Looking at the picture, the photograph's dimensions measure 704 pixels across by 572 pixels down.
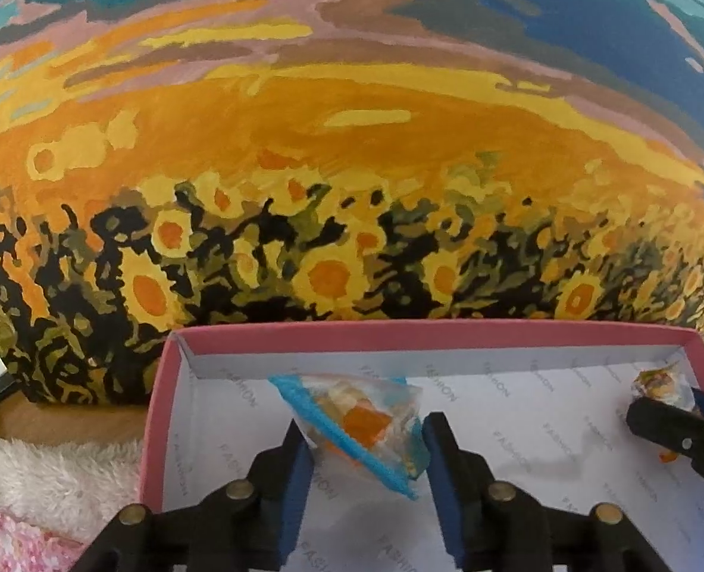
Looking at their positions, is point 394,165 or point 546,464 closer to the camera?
point 394,165

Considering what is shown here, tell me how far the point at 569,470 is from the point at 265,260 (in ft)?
0.480

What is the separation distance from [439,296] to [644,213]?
0.100 meters

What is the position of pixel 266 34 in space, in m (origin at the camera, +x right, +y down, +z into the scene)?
(-0.021, -0.063, 0.073)

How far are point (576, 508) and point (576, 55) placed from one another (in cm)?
16.9

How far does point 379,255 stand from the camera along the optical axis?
0.378ft

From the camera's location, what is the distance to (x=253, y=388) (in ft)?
0.420

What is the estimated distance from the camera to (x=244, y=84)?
80mm

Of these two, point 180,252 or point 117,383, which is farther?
point 117,383

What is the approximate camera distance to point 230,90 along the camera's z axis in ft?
0.262

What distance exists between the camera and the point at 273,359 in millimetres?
124

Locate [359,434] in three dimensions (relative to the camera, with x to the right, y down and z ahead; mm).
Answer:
(2, 42, 98)

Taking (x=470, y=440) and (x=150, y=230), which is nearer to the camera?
(x=150, y=230)

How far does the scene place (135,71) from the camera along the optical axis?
2.78 inches

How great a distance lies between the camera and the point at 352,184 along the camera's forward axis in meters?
0.101

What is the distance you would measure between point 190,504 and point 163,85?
0.128 meters

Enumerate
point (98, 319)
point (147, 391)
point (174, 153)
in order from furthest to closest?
point (147, 391)
point (98, 319)
point (174, 153)

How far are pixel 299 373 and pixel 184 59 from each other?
0.109 metres

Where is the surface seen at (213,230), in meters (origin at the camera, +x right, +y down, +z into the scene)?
(-0.041, -0.017, 0.102)

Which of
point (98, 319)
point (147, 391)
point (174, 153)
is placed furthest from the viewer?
point (147, 391)

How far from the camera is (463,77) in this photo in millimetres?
85

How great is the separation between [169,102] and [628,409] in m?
0.214

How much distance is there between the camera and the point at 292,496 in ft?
0.247
